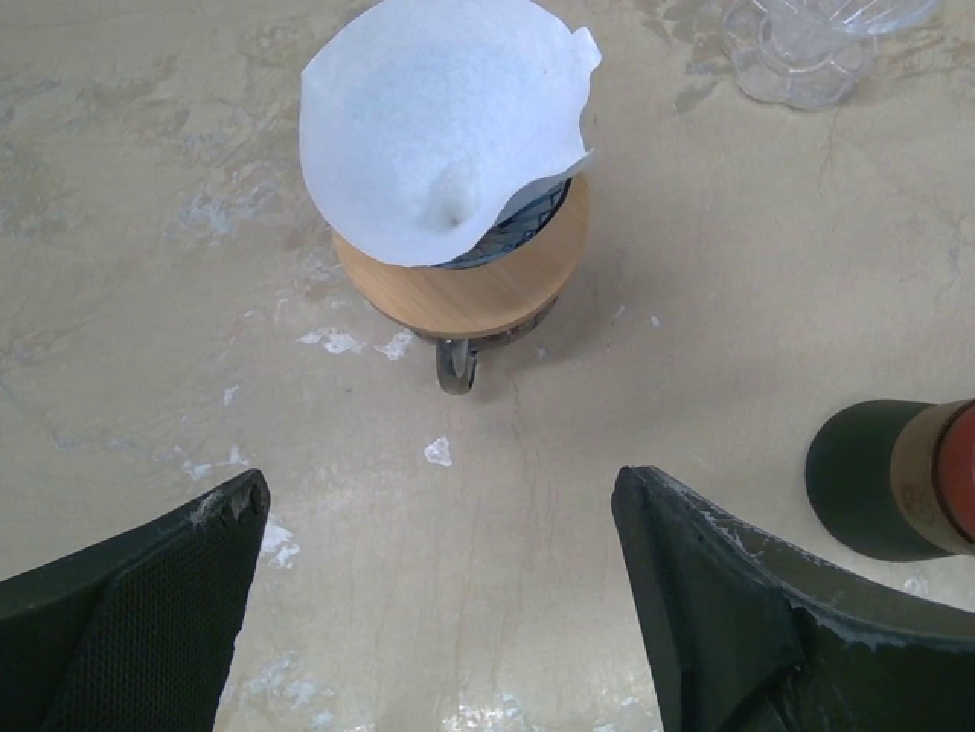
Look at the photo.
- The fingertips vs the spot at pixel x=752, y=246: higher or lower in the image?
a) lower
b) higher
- a) lower
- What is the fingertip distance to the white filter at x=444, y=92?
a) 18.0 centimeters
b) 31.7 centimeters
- a) 18.0 centimeters
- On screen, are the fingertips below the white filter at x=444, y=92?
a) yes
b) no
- a) yes
